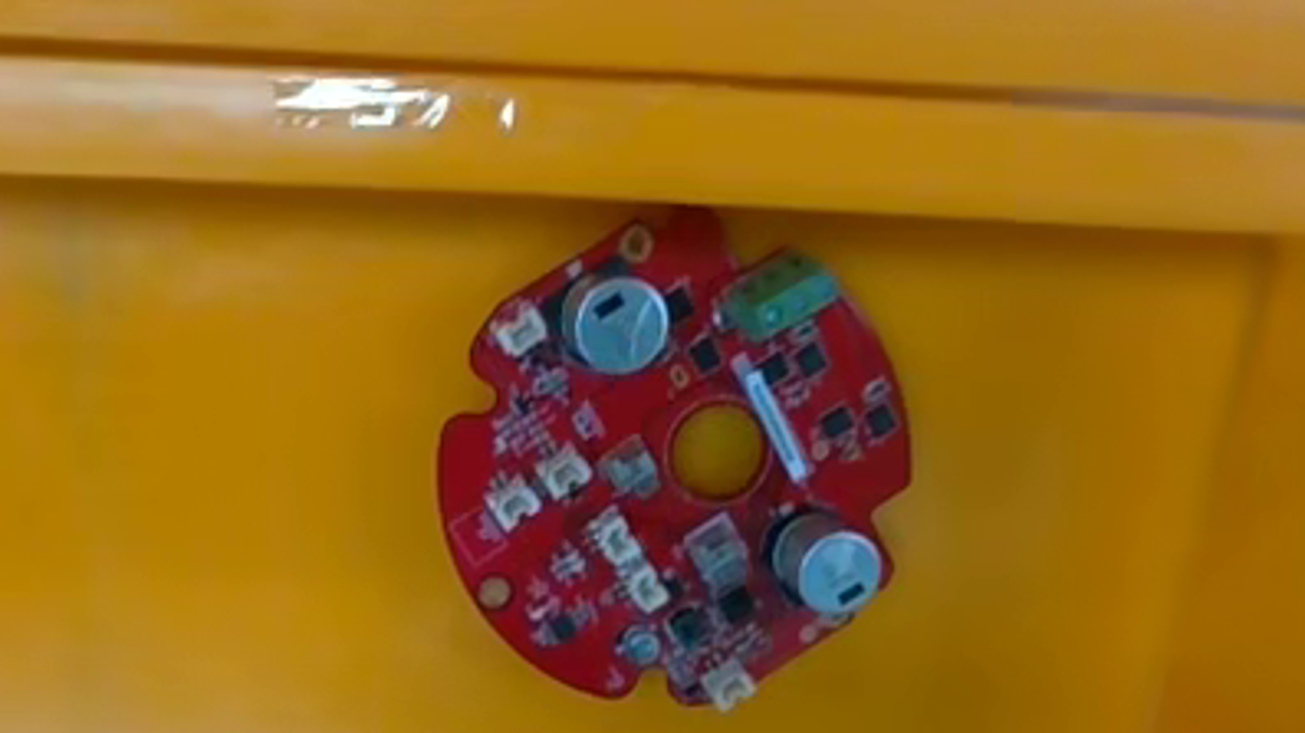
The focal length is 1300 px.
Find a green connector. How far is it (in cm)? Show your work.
Pixel: (777, 294)
Endpoints: (736, 324), (821, 267)
Span in the image = √((821 - 736)² + (324 - 267)²) = 102 px
Physical span ≈ 1.8 cm
Depth = focal length × physical span / span in the image = 1300 × 1.8 / 102 = 22.9 cm
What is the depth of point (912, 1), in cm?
16.5
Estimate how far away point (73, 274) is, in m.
0.238
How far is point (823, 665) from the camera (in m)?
0.269
